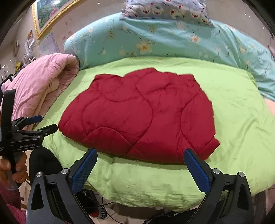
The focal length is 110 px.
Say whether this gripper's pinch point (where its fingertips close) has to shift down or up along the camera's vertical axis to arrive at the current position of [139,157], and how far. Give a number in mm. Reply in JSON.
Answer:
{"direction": "down", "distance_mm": 49}

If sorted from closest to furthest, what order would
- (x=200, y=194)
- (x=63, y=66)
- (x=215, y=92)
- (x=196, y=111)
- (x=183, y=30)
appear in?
(x=200, y=194), (x=196, y=111), (x=215, y=92), (x=183, y=30), (x=63, y=66)

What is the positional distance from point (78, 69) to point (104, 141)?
2.596 ft

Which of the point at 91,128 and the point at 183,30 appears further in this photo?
the point at 183,30

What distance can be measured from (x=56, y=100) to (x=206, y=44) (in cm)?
107.0

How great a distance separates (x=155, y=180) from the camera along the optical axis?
20.0 cm

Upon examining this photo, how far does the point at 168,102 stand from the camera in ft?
0.777

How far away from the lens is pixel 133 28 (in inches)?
18.21

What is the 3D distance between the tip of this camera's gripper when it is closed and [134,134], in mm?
85

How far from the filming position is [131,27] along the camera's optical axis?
462 mm

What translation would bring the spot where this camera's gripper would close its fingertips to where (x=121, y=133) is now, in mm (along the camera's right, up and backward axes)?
(-39, 3, -93)

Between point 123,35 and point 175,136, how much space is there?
643mm

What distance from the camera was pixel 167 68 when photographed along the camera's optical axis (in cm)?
54.1

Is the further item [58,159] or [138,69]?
[138,69]

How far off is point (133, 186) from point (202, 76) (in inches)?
21.53

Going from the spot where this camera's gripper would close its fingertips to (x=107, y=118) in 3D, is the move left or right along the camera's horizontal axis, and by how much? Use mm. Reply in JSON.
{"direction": "left", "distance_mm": 75}

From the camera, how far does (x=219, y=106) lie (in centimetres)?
30.2

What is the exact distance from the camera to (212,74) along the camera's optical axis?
43.6cm

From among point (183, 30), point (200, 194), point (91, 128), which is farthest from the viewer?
point (183, 30)

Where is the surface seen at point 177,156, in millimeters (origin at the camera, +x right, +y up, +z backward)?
(73, -74, -186)

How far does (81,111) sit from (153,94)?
22.0 cm

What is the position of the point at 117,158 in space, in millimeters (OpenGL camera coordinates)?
(-57, -108, -264)

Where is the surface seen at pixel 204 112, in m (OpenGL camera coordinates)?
(0.146, 0.012, -0.207)

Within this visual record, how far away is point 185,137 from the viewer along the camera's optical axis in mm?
191

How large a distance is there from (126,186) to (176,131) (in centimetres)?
16.8

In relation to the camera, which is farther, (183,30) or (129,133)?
(183,30)

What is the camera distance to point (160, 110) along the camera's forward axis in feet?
0.744
